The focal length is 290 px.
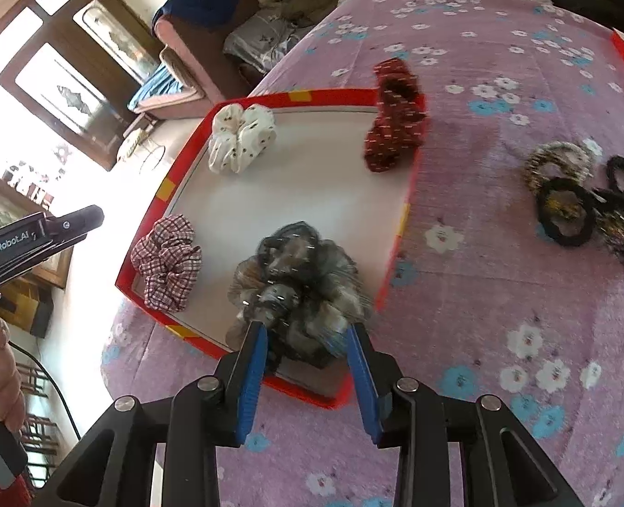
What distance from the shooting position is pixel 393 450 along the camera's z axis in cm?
14.4

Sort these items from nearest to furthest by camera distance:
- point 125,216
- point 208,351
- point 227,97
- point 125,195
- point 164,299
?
point 208,351
point 164,299
point 227,97
point 125,216
point 125,195

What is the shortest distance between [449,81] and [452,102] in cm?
4.2

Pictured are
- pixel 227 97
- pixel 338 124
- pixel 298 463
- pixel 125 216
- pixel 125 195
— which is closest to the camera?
pixel 298 463

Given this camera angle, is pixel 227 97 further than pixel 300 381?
Yes

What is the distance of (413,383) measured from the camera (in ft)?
0.236

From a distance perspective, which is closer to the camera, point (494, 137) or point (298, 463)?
point (298, 463)

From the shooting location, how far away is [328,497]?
14.0 centimetres

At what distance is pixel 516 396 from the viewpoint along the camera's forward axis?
128 millimetres

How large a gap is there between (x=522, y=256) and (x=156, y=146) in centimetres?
280.5

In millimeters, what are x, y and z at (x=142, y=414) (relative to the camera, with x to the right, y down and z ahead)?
(-48, 46, 60)

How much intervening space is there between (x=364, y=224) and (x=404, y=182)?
4.9 centimetres

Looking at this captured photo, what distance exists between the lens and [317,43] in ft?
1.220

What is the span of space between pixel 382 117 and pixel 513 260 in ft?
0.445

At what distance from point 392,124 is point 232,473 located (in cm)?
28.8

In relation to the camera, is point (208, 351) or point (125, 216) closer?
point (208, 351)

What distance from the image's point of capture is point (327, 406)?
0.147 m

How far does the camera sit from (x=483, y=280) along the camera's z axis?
167mm

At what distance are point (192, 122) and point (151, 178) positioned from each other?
0.602m

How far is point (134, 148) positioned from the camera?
186.2 centimetres

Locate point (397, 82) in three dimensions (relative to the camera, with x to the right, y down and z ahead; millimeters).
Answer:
(59, -117, 163)

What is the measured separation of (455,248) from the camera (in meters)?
0.183

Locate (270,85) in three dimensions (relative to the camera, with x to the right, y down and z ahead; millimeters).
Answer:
(-59, -242, 354)
